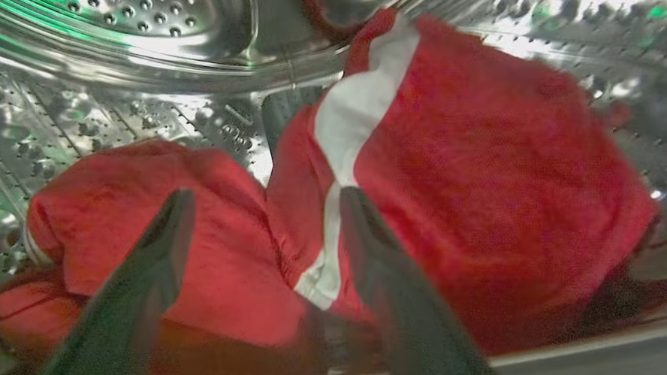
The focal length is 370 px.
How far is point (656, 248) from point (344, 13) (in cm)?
26.2

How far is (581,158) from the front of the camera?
0.20m

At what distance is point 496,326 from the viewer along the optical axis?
0.17 m

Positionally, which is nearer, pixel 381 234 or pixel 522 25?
pixel 381 234

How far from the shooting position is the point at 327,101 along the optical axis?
9.57 inches

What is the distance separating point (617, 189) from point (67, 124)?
13.17 inches

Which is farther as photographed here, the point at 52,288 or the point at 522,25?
the point at 522,25

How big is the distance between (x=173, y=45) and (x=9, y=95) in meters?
0.13

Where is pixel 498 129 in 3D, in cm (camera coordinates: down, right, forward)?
(-3.2, 8.9, 21.7)

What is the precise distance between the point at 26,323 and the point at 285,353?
109mm

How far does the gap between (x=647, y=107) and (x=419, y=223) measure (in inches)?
5.54

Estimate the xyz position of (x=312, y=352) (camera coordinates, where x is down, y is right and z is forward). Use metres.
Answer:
(0.073, -0.010, 0.166)

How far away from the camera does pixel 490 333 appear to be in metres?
0.17

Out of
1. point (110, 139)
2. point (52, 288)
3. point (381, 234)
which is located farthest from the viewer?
point (110, 139)

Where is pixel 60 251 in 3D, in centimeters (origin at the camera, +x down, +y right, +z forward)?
(3.1, -13.0, 16.0)

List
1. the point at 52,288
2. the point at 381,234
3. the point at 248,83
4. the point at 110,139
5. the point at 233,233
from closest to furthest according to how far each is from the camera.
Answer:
1. the point at 381,234
2. the point at 52,288
3. the point at 233,233
4. the point at 110,139
5. the point at 248,83

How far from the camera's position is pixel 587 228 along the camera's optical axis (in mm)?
186

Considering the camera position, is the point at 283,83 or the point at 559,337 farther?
the point at 283,83

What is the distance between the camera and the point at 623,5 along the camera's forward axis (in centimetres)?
23.7

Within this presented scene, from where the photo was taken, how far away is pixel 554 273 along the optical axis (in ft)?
0.59

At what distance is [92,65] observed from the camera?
0.893ft

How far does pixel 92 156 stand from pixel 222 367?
0.13 m

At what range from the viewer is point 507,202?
200 mm
